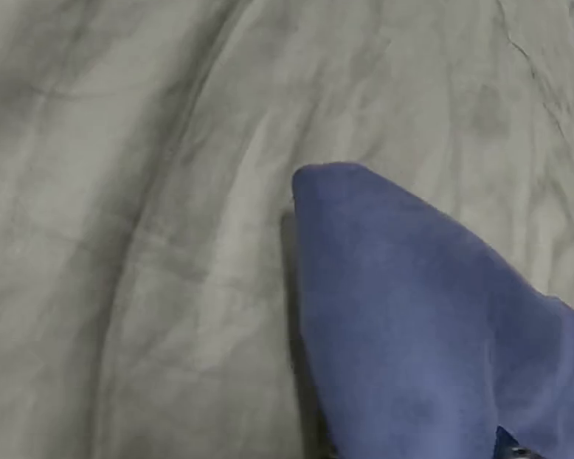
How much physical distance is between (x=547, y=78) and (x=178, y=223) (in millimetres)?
347

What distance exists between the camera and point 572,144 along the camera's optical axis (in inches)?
13.35

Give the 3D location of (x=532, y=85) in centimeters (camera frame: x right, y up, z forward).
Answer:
(16.9, 10.8, 25.4)

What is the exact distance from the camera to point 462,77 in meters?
0.17

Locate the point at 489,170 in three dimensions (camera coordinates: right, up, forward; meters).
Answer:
(0.088, 0.027, 0.169)

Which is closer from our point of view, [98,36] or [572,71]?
[98,36]

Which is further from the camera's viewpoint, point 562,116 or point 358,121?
point 562,116

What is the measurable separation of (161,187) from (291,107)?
0.04m

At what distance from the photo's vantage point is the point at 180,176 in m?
0.08

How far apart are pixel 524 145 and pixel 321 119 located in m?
0.17

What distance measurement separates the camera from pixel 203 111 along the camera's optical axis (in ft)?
0.27

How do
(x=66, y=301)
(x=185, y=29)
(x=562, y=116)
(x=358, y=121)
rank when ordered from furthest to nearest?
(x=562, y=116) > (x=358, y=121) > (x=185, y=29) > (x=66, y=301)

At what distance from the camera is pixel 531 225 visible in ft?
0.65

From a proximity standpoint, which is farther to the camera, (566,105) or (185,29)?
(566,105)

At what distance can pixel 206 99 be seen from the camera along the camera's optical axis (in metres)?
0.08

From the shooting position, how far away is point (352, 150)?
0.11 metres

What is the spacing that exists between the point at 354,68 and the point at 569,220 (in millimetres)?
252

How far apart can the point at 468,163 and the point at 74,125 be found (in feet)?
0.46

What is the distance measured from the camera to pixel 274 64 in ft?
0.31

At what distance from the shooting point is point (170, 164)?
0.07 m

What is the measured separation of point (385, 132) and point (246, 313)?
2.73 inches

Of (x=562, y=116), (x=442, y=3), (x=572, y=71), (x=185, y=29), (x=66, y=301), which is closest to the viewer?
(x=66, y=301)

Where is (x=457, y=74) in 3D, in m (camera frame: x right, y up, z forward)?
(0.069, 0.068, 0.162)
